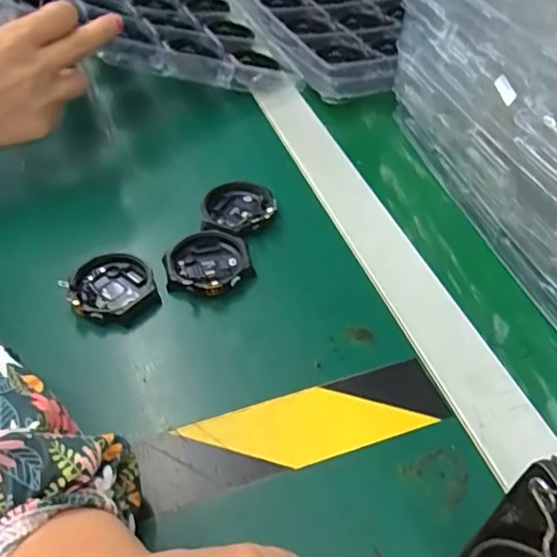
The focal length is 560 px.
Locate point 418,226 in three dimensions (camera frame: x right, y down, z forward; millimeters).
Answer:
(121, -45, 484)

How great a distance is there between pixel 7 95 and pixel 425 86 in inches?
11.54

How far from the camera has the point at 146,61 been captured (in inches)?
18.06

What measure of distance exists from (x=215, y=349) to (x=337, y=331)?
7.1 cm

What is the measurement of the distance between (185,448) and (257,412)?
0.133ft

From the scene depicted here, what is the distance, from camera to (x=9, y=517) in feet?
0.591

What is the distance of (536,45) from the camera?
299 millimetres

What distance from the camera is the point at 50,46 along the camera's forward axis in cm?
38.1

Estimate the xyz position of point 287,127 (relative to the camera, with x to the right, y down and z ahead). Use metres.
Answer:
(0.008, -0.136, 0.508)

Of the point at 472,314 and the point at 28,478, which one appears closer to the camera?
the point at 28,478

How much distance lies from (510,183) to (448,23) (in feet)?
0.396

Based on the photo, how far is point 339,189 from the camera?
1.399 ft

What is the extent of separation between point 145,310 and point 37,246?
22.2 centimetres

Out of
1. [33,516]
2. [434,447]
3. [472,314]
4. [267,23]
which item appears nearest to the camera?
[33,516]

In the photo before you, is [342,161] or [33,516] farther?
[342,161]

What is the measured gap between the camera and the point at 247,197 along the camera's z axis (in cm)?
41.0

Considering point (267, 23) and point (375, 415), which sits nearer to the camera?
point (375, 415)

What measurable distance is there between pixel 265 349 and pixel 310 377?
31 millimetres

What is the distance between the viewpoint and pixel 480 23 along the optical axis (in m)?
0.342

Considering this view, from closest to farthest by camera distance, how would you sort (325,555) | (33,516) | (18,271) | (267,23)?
(33,516) < (325,555) < (18,271) < (267,23)

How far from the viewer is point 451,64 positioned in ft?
1.252

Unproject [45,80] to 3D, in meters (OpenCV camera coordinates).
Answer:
(-0.159, -0.135, 0.383)

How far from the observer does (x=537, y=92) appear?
30.9 centimetres
